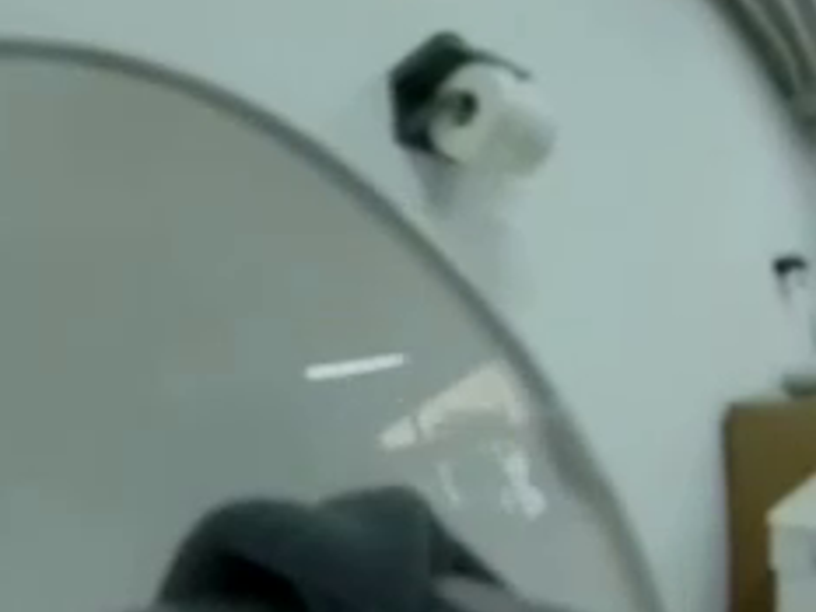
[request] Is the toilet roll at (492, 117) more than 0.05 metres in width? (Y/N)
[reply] Y
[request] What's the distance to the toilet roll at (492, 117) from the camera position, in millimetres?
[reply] I'd estimate 486 millimetres.
